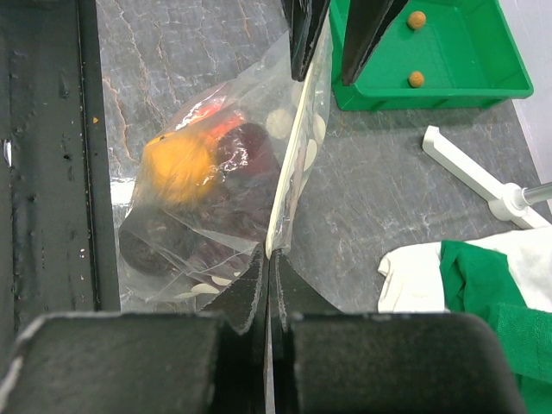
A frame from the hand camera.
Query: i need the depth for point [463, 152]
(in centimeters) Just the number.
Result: 54.8
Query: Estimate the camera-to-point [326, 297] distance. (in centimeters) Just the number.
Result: 39.3
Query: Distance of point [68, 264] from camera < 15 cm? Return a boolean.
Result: false
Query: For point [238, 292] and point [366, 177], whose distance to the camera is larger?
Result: point [366, 177]
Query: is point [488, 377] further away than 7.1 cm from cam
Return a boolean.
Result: false
